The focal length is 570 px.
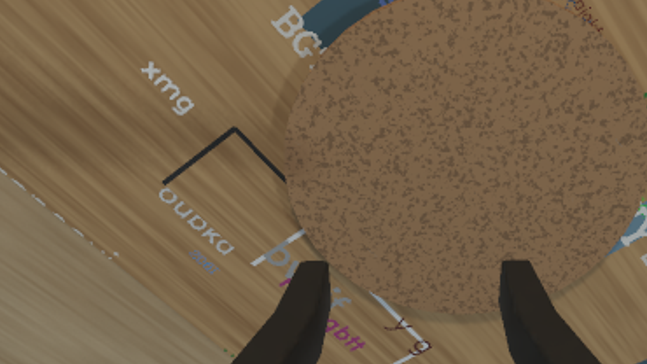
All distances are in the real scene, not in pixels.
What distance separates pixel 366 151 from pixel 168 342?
0.108 metres

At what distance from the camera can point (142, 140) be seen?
173mm

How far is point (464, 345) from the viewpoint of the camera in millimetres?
194

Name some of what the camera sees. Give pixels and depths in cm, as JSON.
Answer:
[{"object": "coaster", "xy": [467, 147], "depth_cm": 15.2}]

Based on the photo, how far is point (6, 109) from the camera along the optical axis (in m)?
0.175

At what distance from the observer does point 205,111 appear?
165mm

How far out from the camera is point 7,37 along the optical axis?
0.537 ft

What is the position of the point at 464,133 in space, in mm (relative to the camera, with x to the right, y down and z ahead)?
(38, -13, 151)

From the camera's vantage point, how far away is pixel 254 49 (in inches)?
6.04

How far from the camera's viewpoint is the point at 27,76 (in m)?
0.168

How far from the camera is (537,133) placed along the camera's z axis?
14.7cm

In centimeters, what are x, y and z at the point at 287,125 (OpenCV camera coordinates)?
(-0.9, -1.5, 15.8)
